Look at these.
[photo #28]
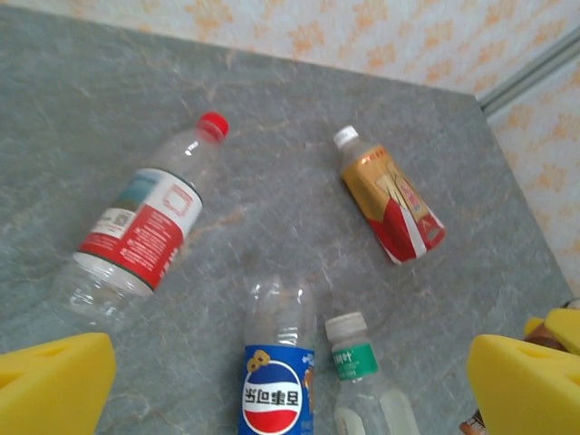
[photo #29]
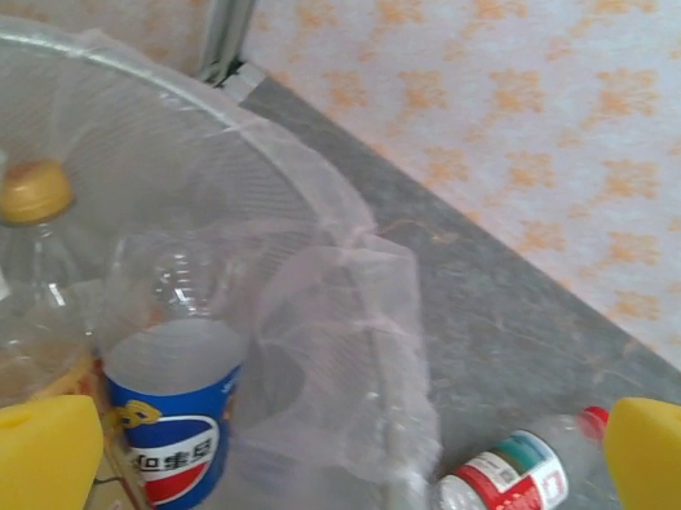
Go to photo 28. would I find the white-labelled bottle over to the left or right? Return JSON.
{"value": "left"}
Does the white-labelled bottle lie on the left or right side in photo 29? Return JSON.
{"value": "right"}
